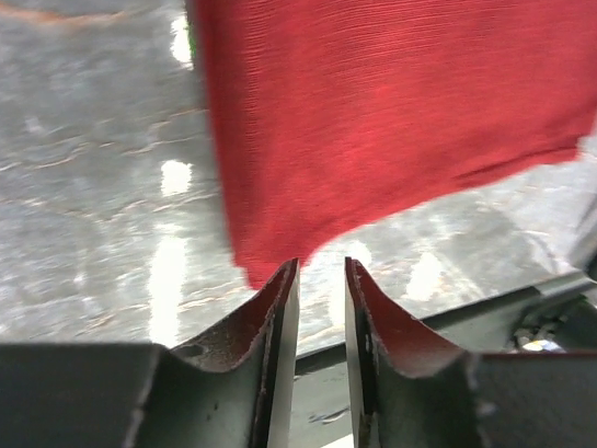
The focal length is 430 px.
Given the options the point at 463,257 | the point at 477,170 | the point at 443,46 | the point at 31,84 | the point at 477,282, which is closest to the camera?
the point at 31,84

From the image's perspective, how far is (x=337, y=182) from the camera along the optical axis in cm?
19.3

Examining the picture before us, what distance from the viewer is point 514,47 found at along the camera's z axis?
0.198m

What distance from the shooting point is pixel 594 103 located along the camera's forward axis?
25.7 centimetres

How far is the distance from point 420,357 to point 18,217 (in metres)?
0.132

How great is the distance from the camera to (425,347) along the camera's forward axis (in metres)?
0.075

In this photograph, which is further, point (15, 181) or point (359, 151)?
point (359, 151)

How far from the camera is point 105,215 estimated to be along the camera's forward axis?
6.08 inches

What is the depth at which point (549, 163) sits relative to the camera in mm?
268

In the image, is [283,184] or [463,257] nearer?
[283,184]

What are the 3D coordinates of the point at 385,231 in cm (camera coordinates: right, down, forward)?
(4.9, 0.4, 23.9)

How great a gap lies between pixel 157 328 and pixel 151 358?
0.171 metres

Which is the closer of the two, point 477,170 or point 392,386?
point 392,386

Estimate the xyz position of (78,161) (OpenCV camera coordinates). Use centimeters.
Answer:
(-6.9, -2.0, 13.9)

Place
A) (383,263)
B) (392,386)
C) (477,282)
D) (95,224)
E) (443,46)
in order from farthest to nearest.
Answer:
(477,282)
(383,263)
(443,46)
(95,224)
(392,386)

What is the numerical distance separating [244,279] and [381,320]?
0.402ft

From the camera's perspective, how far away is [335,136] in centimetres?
17.8

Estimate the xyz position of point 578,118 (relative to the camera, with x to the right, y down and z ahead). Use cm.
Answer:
(17.8, -6.7, 25.8)

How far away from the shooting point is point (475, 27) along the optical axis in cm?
17.9

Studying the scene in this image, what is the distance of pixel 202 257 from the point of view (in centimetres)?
18.8

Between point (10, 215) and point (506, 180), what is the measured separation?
263 mm

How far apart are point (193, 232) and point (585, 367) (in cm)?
15.9

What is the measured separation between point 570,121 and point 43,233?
0.285 meters
